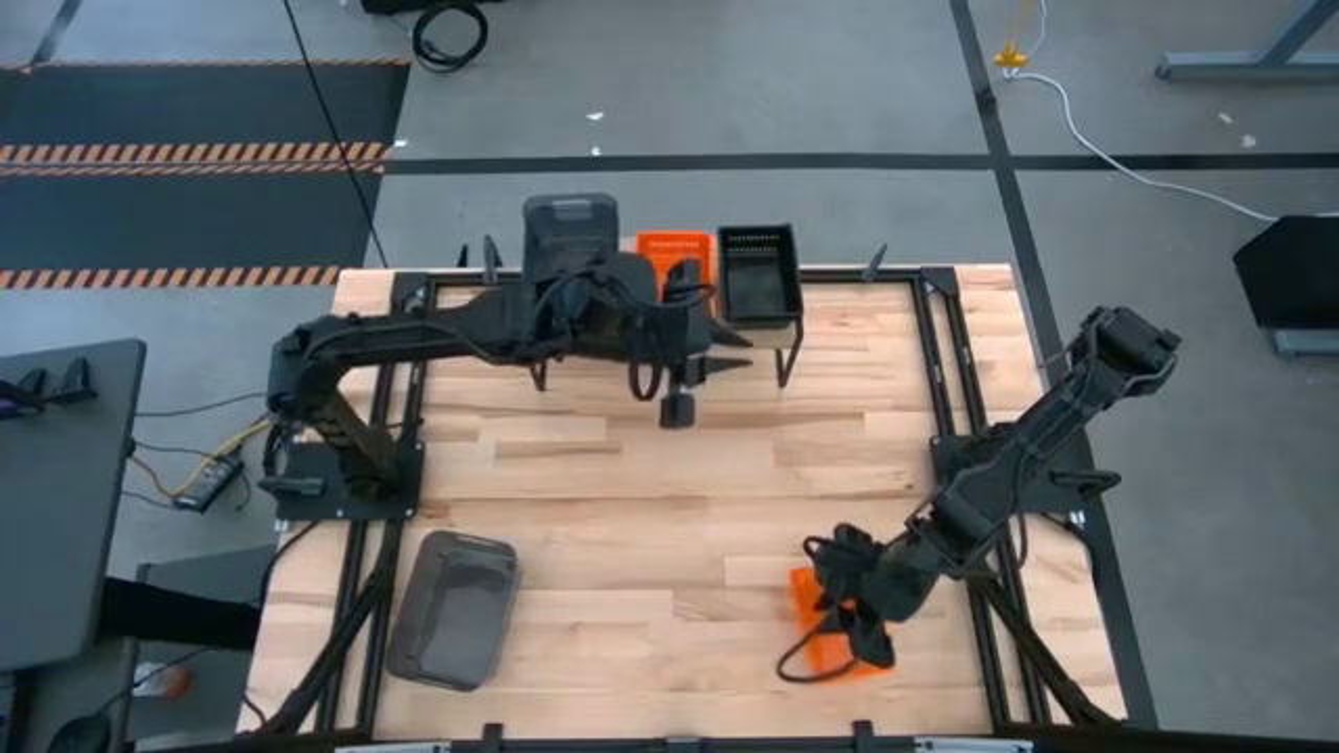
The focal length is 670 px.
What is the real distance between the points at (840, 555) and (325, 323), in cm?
60.4
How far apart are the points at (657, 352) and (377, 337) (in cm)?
27.0
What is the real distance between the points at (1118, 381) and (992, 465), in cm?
14.2
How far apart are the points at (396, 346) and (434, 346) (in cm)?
3.4
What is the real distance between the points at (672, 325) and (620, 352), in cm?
6.3
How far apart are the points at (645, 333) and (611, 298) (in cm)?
9.5
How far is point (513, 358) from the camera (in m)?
0.64
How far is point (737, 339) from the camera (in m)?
0.74
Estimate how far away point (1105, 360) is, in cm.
71.4
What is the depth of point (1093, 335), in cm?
68.8
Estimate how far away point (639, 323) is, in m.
0.68
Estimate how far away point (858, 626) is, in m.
0.75
